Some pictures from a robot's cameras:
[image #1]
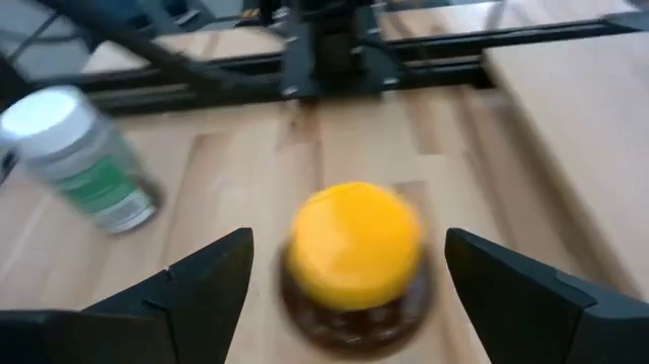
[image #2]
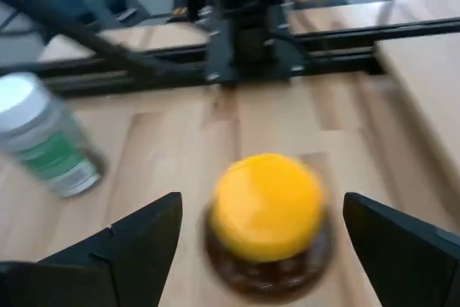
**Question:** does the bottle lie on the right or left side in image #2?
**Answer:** left

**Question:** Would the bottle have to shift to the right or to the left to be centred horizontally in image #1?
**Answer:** right

